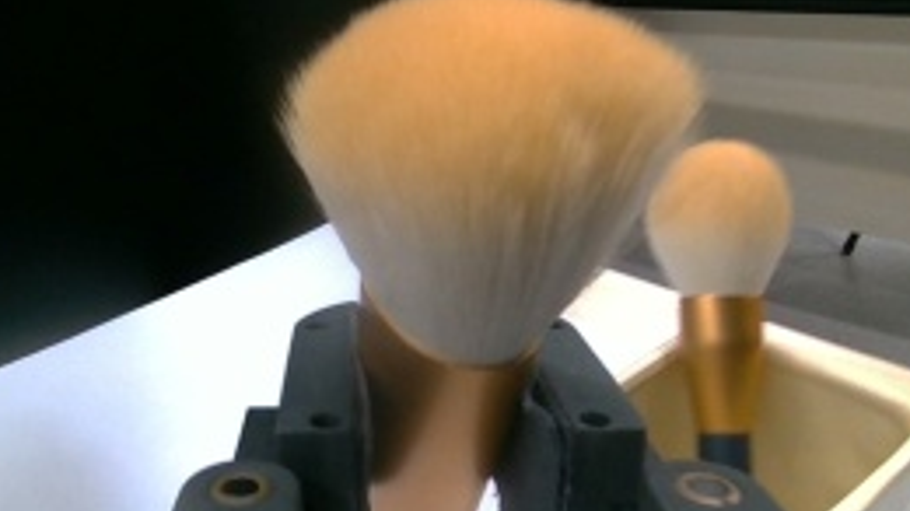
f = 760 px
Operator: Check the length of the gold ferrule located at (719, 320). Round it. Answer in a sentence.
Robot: The maximum extent of the gold ferrule located at (719, 320) is roughly 4cm.
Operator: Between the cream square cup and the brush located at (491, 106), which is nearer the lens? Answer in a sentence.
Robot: Of the brush located at (491, 106) and the cream square cup, the shallower in depth is the brush.
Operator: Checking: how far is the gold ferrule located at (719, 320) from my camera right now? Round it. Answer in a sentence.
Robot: The gold ferrule located at (719, 320) has a depth from the camera of 24cm.
